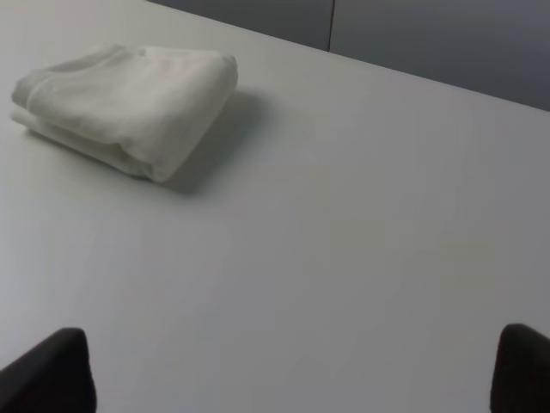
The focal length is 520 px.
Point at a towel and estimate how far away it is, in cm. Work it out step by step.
Location: (134, 107)
Endpoints: (16, 104), (214, 118)
Size in the image = sqrt((214 - 16)^2 + (118 - 104)^2) = 198 px
Actual size ≈ 18.7 cm
Distance from the camera = focal length * actual size / size in the image = 520 * 18.7 / 198 = 49.1 cm
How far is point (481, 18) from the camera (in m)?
0.647
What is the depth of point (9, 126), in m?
0.518
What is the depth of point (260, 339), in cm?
38.4
